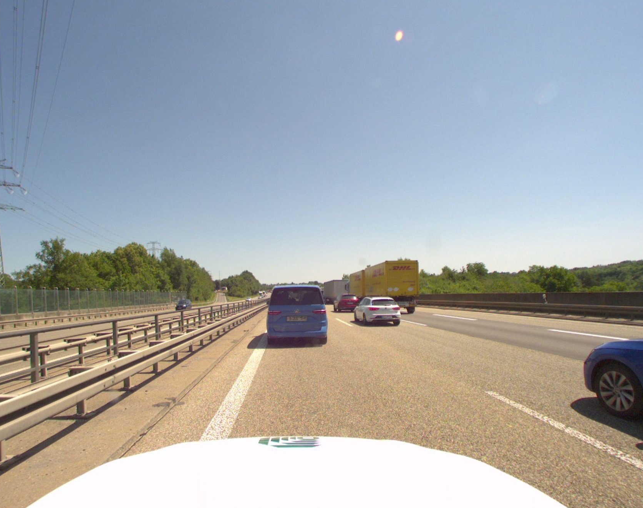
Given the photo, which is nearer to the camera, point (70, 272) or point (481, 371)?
point (481, 371)

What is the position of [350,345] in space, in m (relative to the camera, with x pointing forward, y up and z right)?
(10.96, -2.68, 0.82)

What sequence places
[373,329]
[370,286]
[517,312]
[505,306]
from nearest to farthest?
[373,329]
[517,312]
[505,306]
[370,286]

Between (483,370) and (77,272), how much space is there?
85.9 m

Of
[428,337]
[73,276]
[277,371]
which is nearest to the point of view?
[277,371]

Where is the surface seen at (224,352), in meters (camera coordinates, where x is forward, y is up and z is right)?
(9.38, -2.54, -2.56)

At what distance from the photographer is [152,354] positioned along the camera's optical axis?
5.88 metres

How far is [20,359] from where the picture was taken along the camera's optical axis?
6.39m

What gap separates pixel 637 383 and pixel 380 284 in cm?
2596

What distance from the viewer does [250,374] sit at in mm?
6858

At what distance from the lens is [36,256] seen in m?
72.0

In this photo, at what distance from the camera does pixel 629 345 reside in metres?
4.76

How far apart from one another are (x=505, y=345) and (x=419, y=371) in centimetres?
515

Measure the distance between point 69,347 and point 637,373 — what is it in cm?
1010

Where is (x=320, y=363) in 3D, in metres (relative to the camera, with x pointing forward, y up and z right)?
(8.03, -2.37, -0.03)

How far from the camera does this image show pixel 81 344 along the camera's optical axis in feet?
25.9

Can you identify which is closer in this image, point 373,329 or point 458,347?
point 458,347

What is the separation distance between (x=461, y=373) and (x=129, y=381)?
19.5 ft

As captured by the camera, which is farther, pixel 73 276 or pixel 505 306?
pixel 73 276

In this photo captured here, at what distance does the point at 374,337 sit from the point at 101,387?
390 inches

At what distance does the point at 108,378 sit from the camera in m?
4.18

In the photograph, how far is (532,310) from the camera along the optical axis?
87.0 feet

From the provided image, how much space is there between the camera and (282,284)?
11440 millimetres
